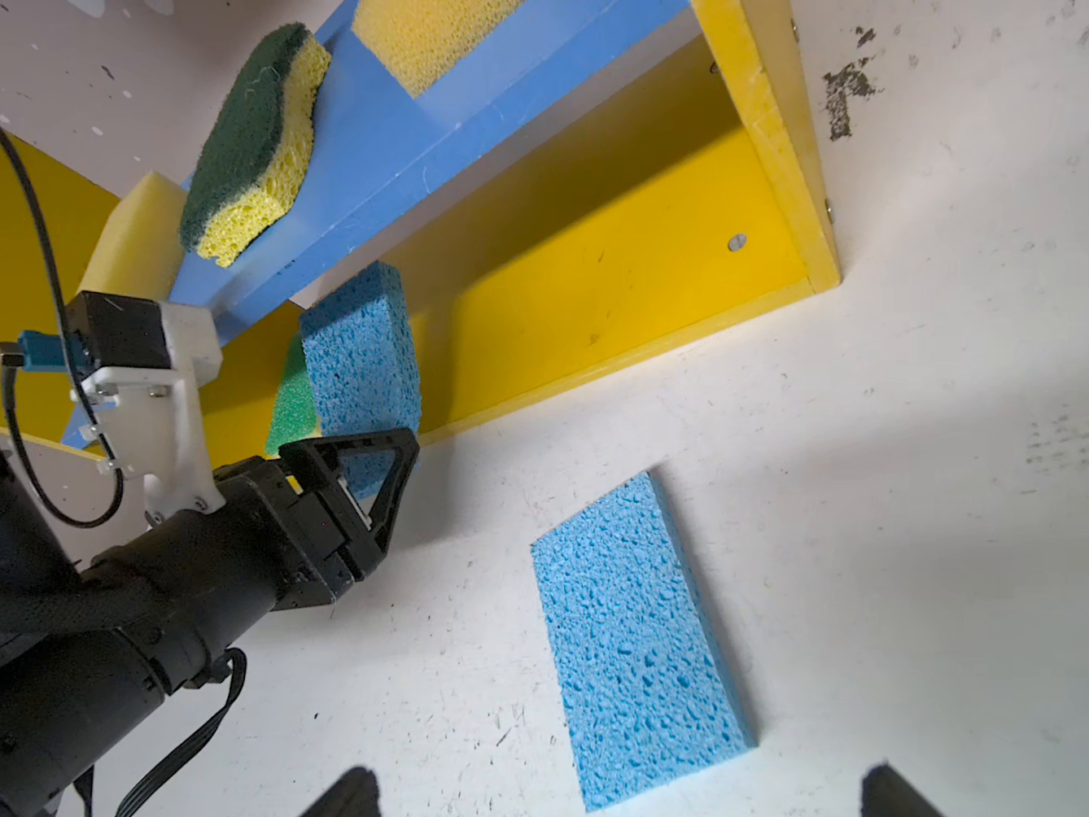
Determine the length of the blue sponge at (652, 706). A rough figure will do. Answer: 0.12 meters
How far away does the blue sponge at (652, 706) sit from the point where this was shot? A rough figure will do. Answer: 0.22 meters
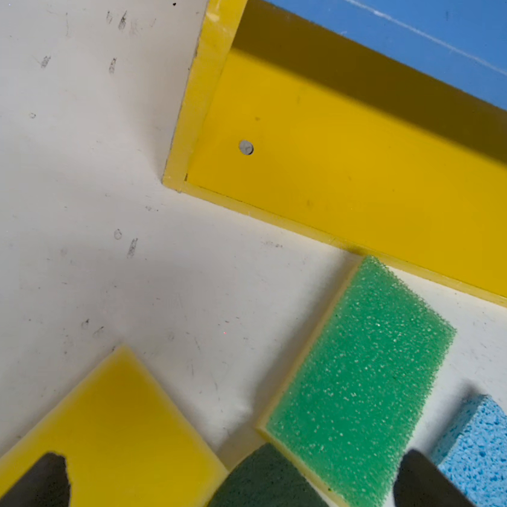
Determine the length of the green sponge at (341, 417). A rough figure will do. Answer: 0.11 meters
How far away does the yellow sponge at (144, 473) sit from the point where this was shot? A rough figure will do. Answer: 0.17 meters
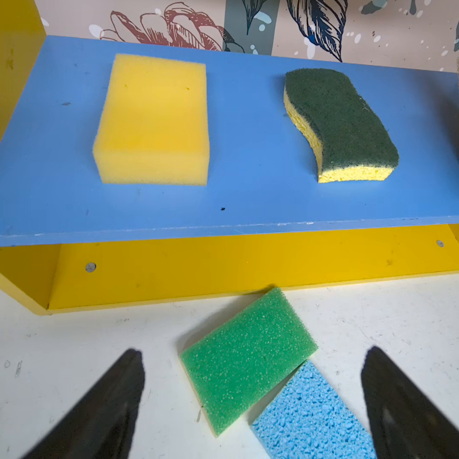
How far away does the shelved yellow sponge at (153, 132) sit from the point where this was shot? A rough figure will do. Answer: 0.19 meters
